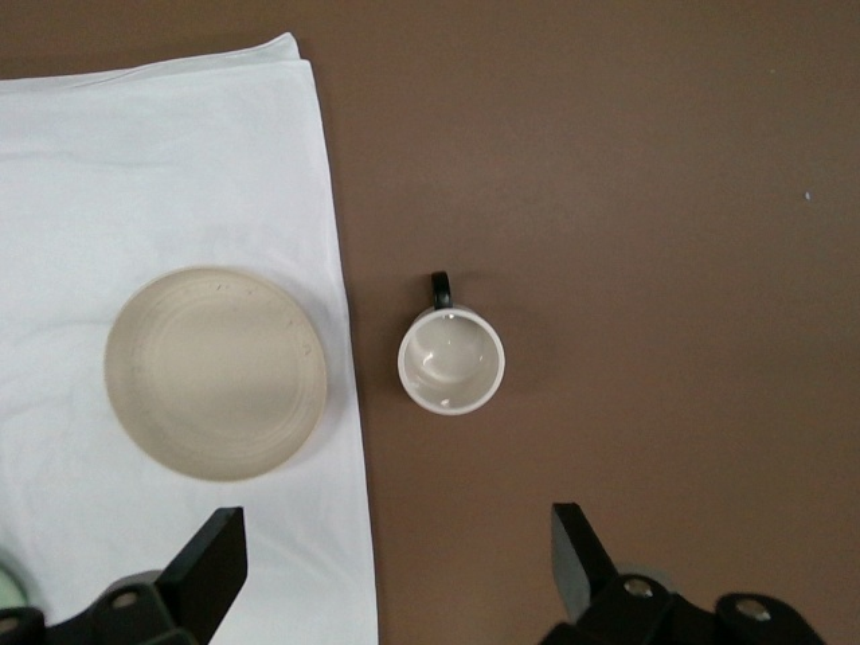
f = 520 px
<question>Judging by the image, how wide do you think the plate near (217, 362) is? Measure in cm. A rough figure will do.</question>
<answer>23 centimeters</answer>
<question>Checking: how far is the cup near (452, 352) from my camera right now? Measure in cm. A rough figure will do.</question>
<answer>It's roughly 54 centimeters from the lens.</answer>
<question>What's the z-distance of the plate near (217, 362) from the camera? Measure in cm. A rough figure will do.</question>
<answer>About 55 centimeters.</answer>
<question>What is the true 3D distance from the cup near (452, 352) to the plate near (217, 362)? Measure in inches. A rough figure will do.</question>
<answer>They're about 10 inches apart.</answer>
